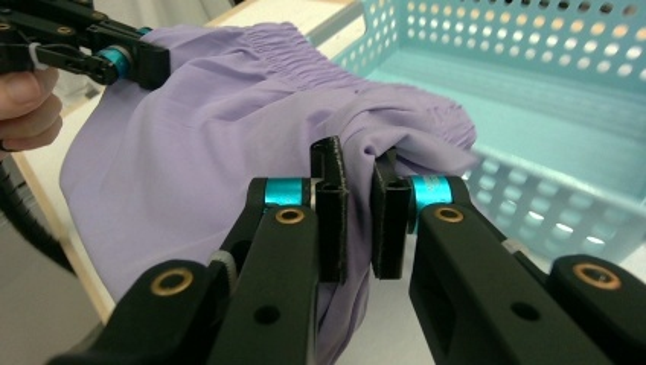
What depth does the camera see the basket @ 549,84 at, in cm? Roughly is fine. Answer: 32
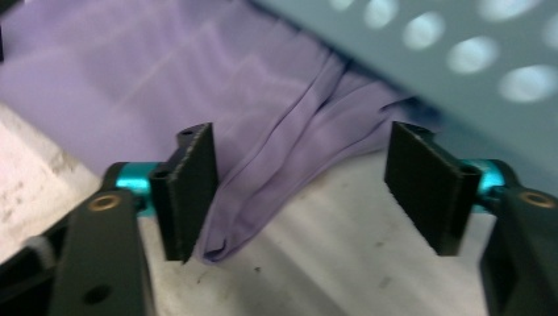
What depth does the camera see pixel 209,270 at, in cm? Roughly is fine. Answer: 10
